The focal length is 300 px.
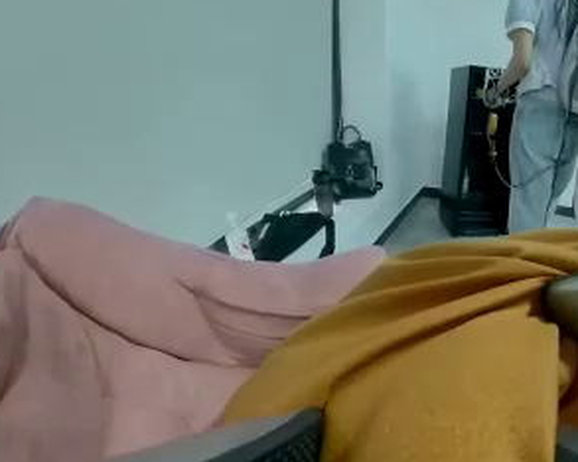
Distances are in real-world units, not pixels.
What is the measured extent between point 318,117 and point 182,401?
1275 mm

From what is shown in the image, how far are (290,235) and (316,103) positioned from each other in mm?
652

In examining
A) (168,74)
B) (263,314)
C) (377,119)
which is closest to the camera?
(263,314)

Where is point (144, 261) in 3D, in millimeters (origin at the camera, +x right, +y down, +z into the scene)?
(-243, 46, 508)

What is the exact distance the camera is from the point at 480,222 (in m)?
1.625

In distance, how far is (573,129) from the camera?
2.397 ft

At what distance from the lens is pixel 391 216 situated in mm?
1802

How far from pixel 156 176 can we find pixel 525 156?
1231 millimetres

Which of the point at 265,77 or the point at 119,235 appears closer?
the point at 119,235

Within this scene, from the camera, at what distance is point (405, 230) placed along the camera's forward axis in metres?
1.872

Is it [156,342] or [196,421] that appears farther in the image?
[156,342]

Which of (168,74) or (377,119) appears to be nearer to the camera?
(168,74)

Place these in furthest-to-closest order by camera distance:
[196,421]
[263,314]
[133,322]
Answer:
[263,314] > [133,322] > [196,421]

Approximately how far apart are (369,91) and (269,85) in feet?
1.885

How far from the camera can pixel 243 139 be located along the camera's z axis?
1040mm

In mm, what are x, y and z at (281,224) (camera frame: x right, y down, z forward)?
(-30, -26, 1120)

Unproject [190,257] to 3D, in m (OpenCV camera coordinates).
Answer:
(-0.180, 0.045, 0.558)

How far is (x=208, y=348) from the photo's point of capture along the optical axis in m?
0.528

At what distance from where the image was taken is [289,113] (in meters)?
1.207

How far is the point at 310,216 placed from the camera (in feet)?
3.798

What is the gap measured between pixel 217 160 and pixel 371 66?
89.5 centimetres

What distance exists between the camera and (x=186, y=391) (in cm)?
44.5

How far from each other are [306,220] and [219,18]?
723 mm
